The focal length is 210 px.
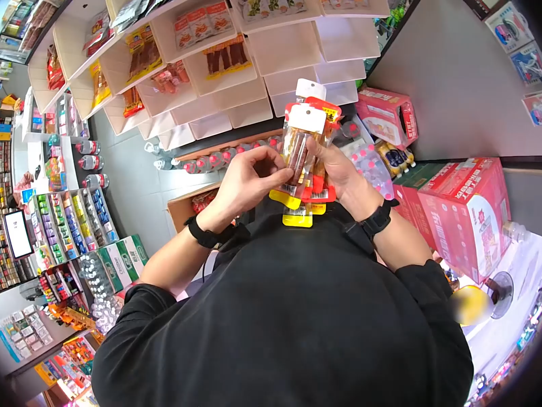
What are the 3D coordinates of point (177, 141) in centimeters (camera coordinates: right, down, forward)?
(-52.8, -34.4, 105.0)

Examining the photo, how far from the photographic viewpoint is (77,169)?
1.330 metres

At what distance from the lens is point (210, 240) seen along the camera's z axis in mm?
336

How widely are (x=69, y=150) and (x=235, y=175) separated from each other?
1923mm

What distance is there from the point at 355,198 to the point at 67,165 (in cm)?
200.2

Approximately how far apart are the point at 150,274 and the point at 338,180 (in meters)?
0.384

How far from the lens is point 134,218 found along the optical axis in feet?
5.140

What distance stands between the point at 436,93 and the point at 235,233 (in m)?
1.121

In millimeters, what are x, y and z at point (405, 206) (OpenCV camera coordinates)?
(748, 33, 984)

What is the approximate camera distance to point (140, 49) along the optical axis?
46.3cm

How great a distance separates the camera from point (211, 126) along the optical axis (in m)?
0.976

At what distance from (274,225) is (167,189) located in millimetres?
1374

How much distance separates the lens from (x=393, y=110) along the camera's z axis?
74.4 centimetres

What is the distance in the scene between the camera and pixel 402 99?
2.351 ft

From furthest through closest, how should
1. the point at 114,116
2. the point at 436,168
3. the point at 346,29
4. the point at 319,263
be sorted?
the point at 436,168, the point at 114,116, the point at 346,29, the point at 319,263

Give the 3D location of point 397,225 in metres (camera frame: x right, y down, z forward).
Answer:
(0.227, 0.044, 0.324)

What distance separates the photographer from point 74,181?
1166mm

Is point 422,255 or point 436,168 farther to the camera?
point 436,168

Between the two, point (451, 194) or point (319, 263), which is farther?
point (451, 194)

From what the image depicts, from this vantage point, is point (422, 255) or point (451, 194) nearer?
point (422, 255)

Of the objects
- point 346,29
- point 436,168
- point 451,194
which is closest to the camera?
point 451,194

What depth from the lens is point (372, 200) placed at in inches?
13.47

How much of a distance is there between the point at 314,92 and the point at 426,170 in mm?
901
